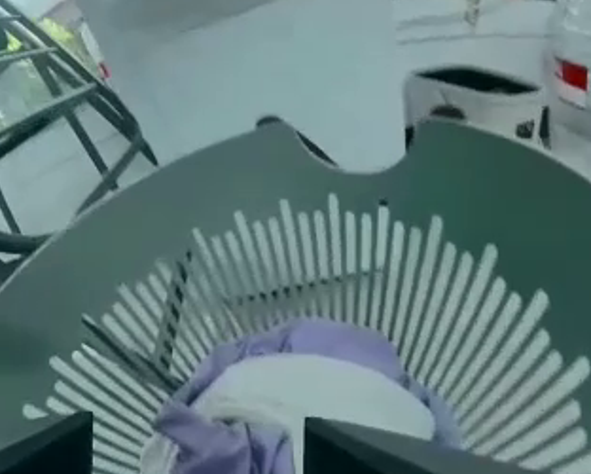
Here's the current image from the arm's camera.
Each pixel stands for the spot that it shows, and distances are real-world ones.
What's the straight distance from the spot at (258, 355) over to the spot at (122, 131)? roughly 49.3 centimeters
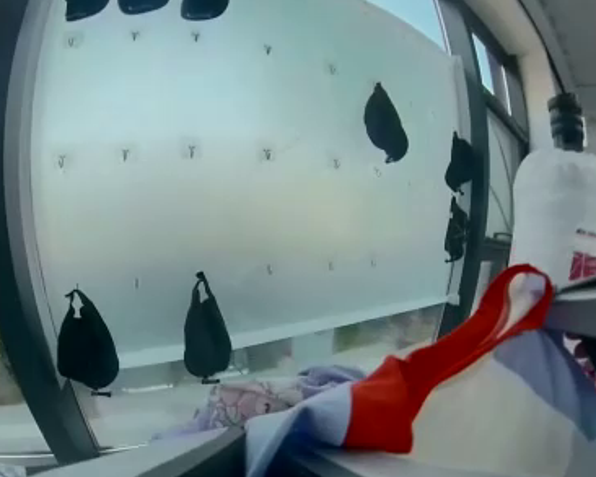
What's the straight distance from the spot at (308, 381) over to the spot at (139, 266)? roughly 47.0 centimeters
